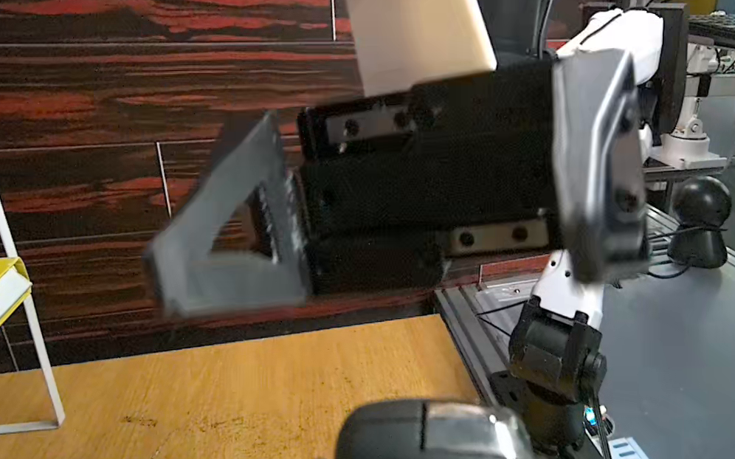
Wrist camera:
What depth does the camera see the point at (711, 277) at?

789mm

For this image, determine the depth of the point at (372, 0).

160mm

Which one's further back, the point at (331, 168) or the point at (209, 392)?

The point at (209, 392)

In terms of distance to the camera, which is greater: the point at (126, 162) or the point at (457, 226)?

The point at (126, 162)

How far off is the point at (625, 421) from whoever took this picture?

540mm

